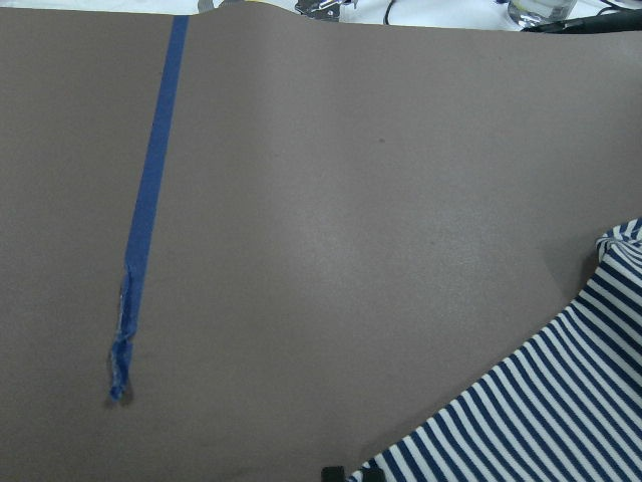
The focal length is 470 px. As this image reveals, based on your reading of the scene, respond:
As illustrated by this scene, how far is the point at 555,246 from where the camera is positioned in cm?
23.1

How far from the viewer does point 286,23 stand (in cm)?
31.6

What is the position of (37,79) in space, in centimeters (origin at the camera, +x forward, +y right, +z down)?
(26.4, -16.1, -9.3)

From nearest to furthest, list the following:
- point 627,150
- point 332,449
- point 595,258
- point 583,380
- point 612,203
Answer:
point 332,449
point 583,380
point 595,258
point 612,203
point 627,150

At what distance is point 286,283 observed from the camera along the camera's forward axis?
20.5 cm

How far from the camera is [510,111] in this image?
0.29 metres

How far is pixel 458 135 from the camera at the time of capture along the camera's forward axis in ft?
0.89

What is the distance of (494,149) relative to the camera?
0.27 metres

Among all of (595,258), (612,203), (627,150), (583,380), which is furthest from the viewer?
(627,150)

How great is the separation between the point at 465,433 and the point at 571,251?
111mm

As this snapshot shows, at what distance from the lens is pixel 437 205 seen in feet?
0.78

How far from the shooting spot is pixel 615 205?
25.0cm

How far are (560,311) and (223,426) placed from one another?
0.15 metres

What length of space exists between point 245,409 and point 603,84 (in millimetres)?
308

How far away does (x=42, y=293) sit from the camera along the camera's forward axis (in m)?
0.19

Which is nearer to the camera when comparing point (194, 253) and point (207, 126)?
point (194, 253)

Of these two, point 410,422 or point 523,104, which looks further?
point 523,104

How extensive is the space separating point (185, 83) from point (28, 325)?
0.16 metres

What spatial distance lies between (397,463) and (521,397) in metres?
0.06

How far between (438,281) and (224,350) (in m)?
0.10

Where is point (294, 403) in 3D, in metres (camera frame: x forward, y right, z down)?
(0.176, -0.010, 0.060)

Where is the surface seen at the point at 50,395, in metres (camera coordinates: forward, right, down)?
(0.169, -0.099, 0.055)

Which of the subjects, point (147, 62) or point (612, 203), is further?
point (147, 62)
